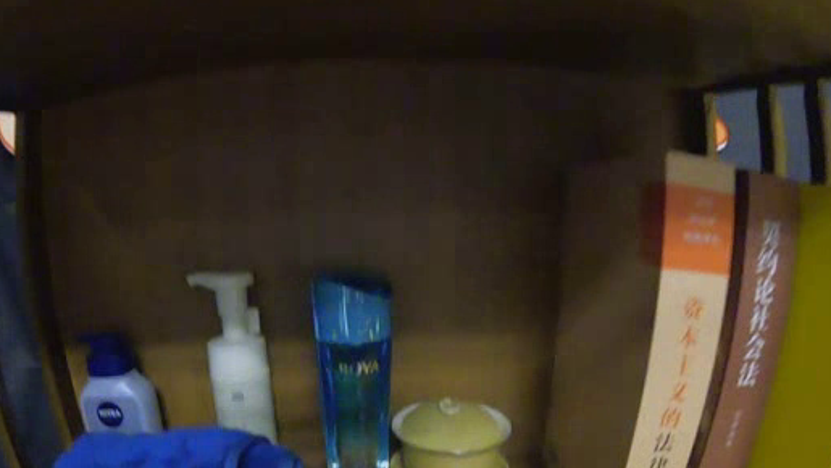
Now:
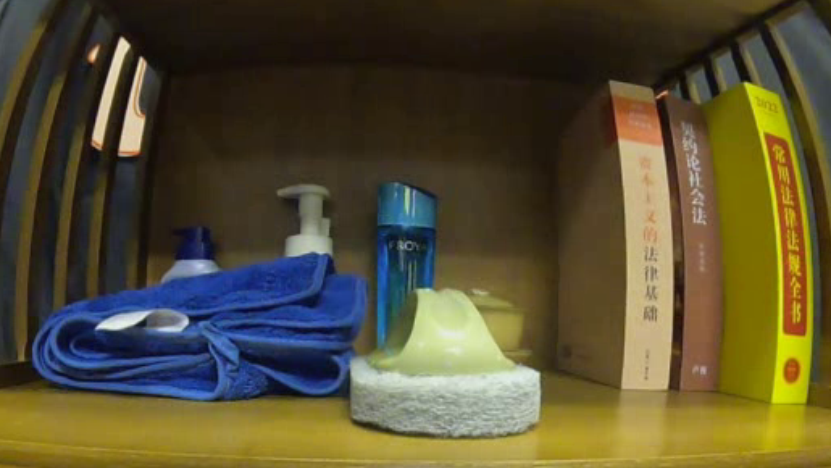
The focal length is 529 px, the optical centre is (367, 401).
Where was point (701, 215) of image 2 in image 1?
[750, 374]
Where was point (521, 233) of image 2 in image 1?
[510, 301]
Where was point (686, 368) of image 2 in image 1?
out of view
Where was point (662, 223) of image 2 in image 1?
[693, 395]
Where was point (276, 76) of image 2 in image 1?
[172, 94]
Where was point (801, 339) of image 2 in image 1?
out of view
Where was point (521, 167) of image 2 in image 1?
[517, 207]
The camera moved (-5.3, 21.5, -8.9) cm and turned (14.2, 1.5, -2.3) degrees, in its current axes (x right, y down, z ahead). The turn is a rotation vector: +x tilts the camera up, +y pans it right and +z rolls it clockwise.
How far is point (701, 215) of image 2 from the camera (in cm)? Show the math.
Same point in image 1: (750, 374)
Lens distortion: too large to triangulate
Depth by eye ≈ 32.7 cm
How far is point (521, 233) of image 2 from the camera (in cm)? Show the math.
Same point in image 1: (510, 301)
Lens distortion: too large to triangulate
Depth by eye ≈ 50.6 cm
